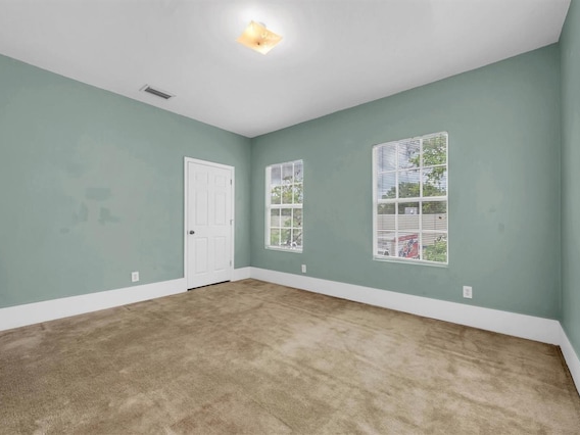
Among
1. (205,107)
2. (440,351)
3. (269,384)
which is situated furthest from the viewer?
(205,107)

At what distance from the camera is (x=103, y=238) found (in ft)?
11.7

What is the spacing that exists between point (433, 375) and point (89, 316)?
368 cm

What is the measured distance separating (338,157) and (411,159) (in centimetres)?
109

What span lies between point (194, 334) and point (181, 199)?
7.68ft

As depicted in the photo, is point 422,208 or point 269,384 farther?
point 422,208

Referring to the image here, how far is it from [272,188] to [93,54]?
3.13 meters

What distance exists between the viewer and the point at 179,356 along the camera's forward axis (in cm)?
230

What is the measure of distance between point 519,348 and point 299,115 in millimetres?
3931

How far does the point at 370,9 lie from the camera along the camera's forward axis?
2.11 metres

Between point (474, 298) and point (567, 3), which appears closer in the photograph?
point (567, 3)

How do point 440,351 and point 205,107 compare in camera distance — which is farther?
point 205,107

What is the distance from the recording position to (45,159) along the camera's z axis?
3.17m

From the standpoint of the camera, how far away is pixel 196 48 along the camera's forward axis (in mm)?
2665

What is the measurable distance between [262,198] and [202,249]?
146 cm

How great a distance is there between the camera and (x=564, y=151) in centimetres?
222

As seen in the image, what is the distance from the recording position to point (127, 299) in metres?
3.74

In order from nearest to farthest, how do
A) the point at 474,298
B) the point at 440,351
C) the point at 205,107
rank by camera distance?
the point at 440,351, the point at 474,298, the point at 205,107

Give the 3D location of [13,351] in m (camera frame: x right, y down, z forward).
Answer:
(-2.37, 1.16, 2.41)

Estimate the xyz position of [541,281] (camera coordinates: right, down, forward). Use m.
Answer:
(2.40, 0.61, 2.47)

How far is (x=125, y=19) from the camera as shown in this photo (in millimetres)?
2329

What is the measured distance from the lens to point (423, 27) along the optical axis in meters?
2.28

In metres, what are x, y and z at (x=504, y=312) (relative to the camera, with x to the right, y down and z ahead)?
(2.18, 0.97, 2.64)
